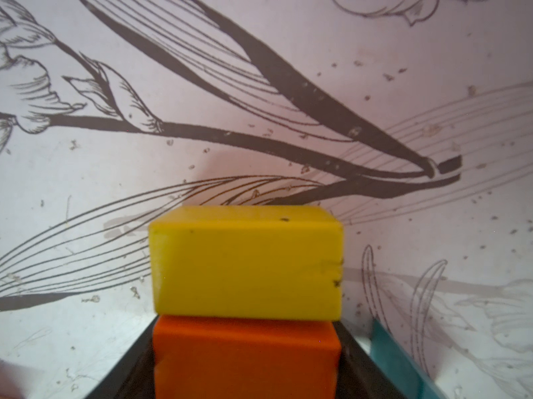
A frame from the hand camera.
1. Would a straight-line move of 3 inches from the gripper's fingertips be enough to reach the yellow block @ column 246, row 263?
Yes
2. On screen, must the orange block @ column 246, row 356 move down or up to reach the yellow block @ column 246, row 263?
Up
